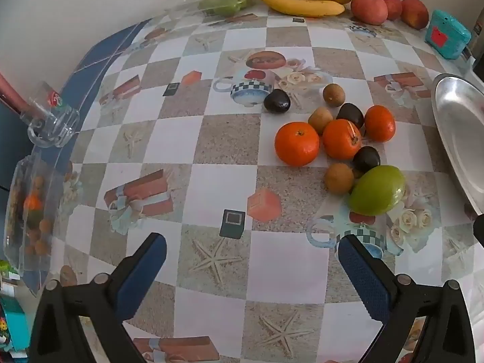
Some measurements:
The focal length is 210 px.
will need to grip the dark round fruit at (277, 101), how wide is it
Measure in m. 0.025
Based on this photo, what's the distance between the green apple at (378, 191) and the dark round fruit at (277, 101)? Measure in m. 0.127
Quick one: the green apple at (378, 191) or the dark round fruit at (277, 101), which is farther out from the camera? dark round fruit
